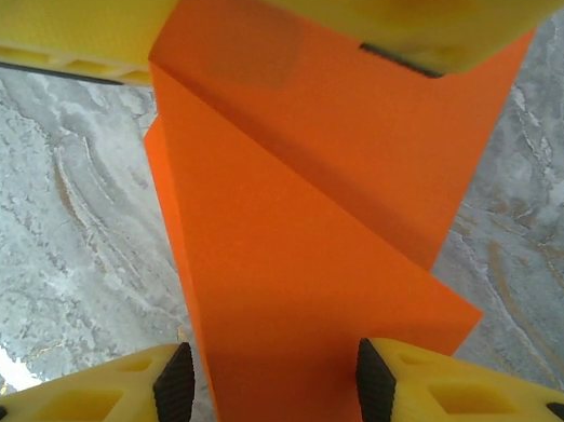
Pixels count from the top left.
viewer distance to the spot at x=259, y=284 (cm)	10
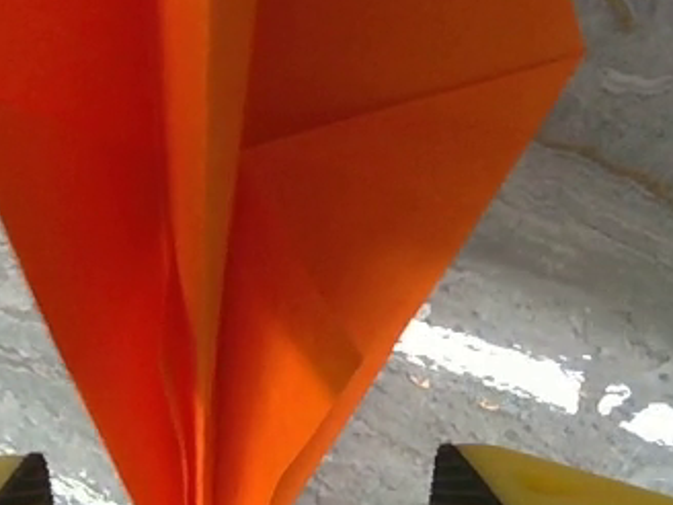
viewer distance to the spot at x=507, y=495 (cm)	8
